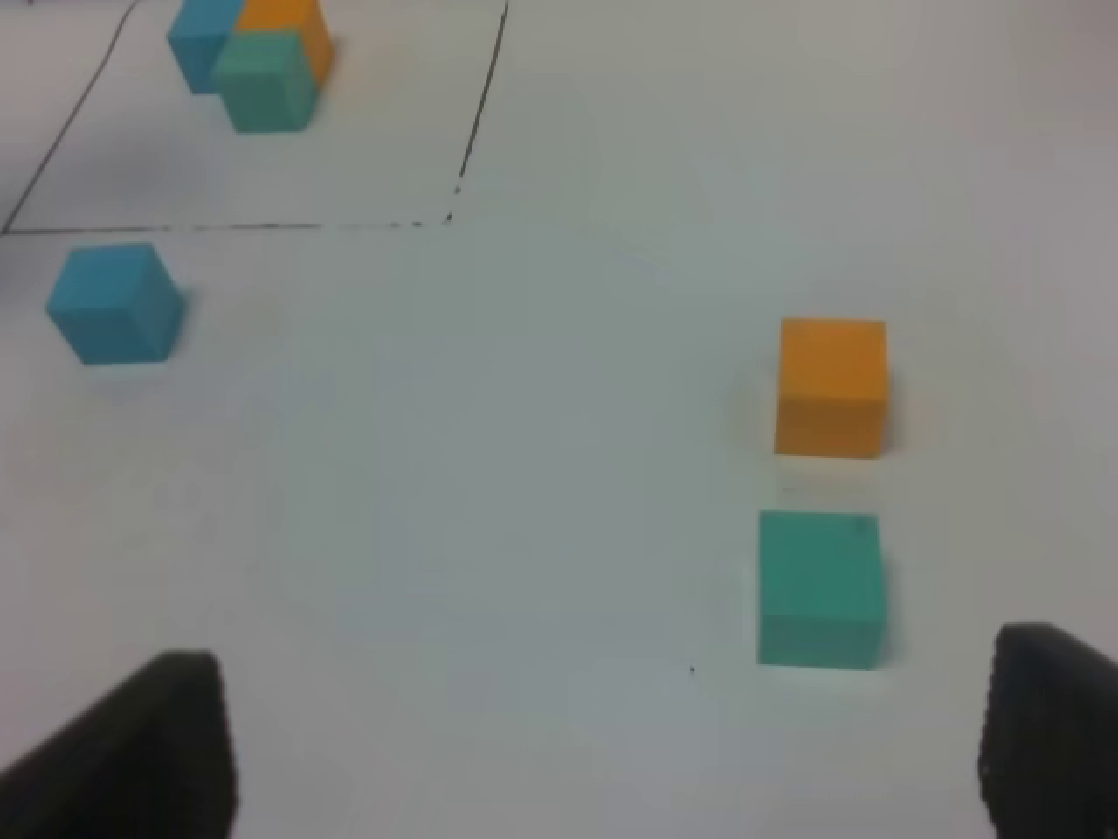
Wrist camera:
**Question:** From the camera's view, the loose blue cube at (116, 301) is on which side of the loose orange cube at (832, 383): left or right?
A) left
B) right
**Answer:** A

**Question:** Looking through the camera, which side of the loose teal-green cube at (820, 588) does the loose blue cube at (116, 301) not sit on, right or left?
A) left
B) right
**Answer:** B

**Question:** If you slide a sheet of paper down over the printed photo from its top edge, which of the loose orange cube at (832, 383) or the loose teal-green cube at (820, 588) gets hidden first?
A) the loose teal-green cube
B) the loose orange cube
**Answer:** B

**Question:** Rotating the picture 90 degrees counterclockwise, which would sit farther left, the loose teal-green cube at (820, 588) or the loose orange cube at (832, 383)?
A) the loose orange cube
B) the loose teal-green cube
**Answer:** A

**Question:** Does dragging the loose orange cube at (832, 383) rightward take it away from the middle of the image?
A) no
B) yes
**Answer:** B

